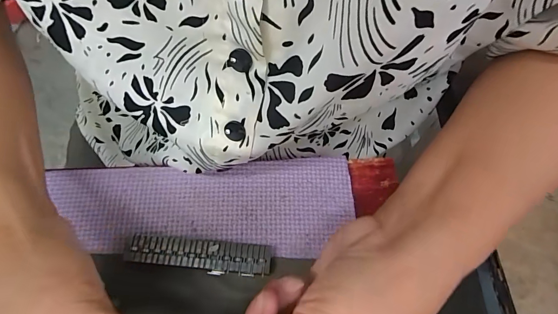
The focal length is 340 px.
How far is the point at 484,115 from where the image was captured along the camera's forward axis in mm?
197

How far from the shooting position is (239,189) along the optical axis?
0.846ft

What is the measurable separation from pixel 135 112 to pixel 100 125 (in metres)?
0.198

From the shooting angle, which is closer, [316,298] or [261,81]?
[316,298]

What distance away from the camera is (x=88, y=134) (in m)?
0.378

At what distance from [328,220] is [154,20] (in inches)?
6.91

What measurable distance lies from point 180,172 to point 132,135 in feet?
0.316

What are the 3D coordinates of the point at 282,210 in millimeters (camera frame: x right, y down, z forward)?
(3, 40, 254)

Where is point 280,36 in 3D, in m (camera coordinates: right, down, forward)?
(0.001, -0.056, 0.156)

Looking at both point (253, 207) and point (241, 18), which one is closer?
point (241, 18)

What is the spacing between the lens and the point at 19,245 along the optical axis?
0.435 feet

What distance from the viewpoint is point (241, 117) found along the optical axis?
18.8 cm

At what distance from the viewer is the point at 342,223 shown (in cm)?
25.4

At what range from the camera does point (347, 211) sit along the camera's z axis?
0.257 m

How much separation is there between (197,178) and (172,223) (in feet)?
0.124

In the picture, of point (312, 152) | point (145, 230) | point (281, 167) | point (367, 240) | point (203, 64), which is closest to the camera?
point (367, 240)

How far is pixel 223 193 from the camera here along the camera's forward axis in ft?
0.840

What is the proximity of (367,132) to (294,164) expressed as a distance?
82 mm

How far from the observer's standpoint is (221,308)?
22.4 centimetres

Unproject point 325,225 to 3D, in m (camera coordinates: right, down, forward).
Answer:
(0.035, 0.051, 0.252)

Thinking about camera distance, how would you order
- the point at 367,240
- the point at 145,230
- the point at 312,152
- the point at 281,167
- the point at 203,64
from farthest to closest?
the point at 312,152
the point at 281,167
the point at 145,230
the point at 203,64
the point at 367,240

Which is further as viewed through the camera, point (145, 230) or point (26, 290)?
point (145, 230)

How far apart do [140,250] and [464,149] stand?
0.208 m
